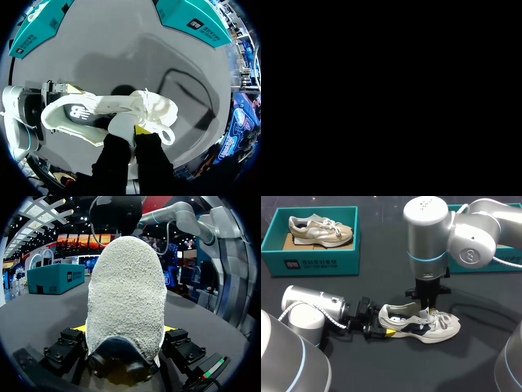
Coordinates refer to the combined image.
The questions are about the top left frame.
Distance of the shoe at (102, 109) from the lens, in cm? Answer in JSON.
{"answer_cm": 15.6}
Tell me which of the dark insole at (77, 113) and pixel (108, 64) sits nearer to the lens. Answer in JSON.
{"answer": "dark insole at (77, 113)"}
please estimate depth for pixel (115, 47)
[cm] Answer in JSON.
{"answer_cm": 20.7}
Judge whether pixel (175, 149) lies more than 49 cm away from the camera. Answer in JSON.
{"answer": false}
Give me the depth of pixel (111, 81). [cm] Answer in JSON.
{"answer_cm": 21.1}
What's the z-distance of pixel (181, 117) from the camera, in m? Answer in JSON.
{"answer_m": 0.244}
